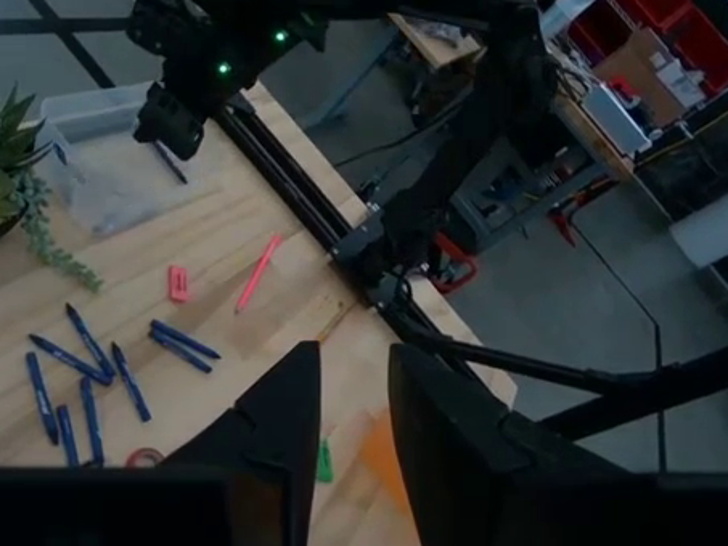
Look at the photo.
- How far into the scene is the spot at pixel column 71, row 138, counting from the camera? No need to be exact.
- 0.59 meters
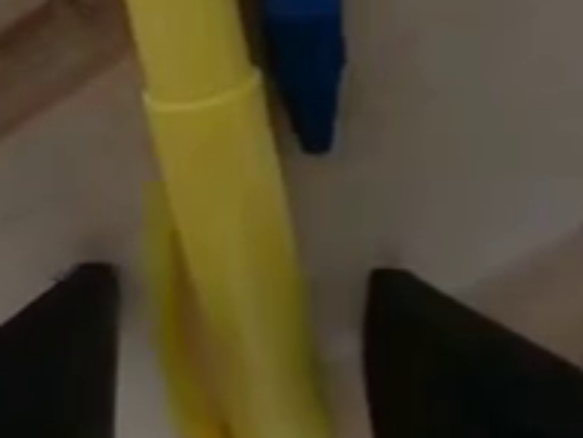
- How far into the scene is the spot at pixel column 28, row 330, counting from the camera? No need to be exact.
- 0.09 meters
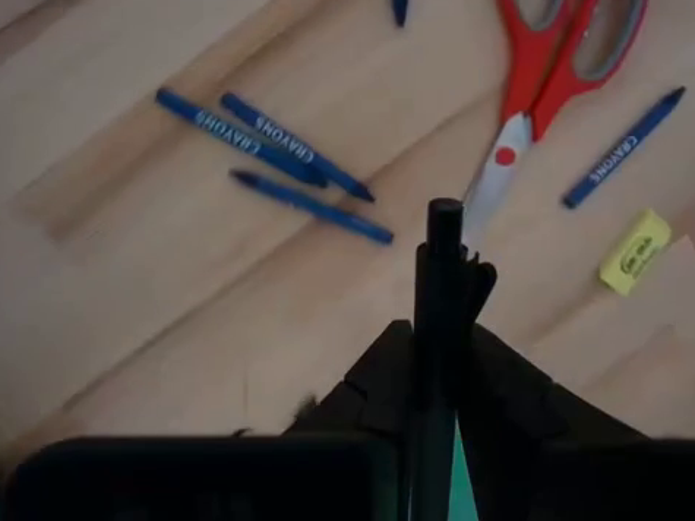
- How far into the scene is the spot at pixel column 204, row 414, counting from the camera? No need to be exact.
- 0.27 meters
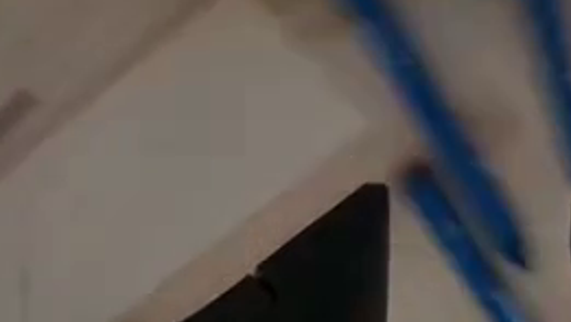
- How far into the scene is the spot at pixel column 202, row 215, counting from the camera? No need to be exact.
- 0.17 meters
